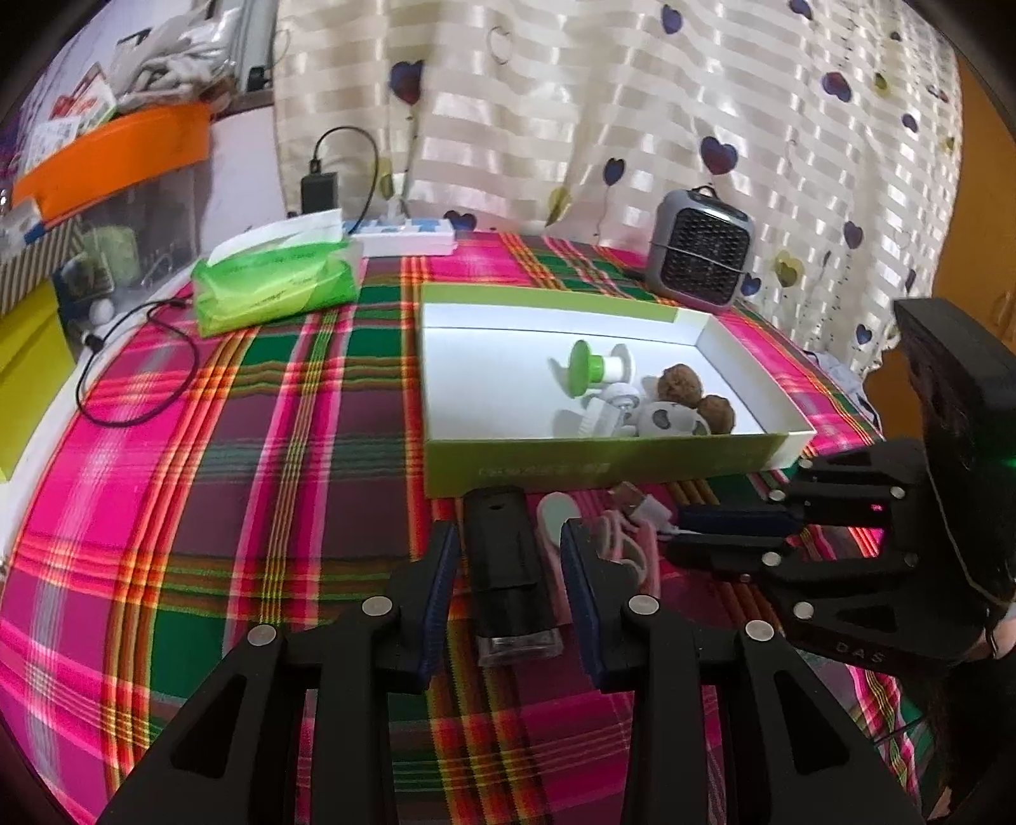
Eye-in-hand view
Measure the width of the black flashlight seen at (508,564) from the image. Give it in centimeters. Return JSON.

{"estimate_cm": 2.7}

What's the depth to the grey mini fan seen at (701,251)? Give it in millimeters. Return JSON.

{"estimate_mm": 357}

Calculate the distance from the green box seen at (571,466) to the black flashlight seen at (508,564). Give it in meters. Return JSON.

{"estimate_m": 0.056}

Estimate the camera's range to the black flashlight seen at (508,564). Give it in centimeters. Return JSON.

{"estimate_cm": 12.6}

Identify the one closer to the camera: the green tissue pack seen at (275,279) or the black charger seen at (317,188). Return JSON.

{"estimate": "green tissue pack"}

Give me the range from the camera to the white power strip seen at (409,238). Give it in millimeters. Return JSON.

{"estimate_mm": 368}

